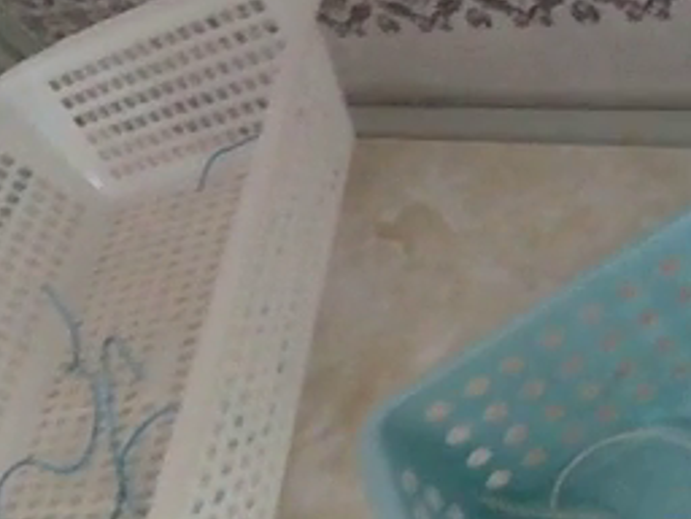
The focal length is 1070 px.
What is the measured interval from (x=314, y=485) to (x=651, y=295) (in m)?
0.180

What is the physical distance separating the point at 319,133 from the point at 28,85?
224 millimetres

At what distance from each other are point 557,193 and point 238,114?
8.12 inches

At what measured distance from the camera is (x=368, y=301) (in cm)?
51.8

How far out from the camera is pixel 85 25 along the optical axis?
0.740 m

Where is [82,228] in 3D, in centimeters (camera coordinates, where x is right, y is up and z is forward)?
(-16.7, 2.0, 66.5)

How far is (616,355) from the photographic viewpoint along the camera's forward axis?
0.373 meters

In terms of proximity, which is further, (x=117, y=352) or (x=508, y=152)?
(x=117, y=352)

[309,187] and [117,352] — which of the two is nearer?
[309,187]

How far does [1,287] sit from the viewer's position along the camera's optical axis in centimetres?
61.1

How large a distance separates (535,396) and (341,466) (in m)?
0.123

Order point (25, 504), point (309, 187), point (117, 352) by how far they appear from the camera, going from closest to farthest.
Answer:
1. point (309, 187)
2. point (25, 504)
3. point (117, 352)

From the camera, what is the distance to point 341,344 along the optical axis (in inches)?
20.15

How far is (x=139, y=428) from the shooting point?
0.539 metres

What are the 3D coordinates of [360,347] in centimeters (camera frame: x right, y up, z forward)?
(0.6, -4.0, 50.4)

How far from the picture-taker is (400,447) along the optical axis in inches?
14.30

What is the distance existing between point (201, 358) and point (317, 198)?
5.72 inches

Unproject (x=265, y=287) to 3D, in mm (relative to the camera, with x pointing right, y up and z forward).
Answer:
(-35, -12, 456)

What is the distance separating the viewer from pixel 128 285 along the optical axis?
0.618m

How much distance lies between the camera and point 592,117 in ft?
1.727

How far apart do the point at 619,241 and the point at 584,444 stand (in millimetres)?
104

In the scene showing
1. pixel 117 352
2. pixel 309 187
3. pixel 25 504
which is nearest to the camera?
pixel 309 187
